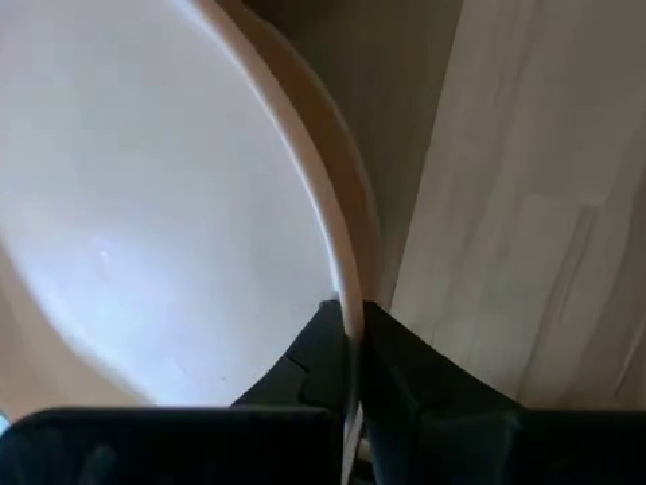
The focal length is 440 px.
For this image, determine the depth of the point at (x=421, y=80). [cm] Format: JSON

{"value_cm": 26.6}

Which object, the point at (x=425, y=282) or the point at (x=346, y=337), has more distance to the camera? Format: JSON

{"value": "point at (x=425, y=282)"}

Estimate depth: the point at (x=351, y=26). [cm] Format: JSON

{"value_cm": 26.8}

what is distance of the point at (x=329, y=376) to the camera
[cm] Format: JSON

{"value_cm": 6.7}

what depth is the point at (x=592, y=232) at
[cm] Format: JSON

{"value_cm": 26.5}

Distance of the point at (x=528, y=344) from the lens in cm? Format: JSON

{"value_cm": 29.1}

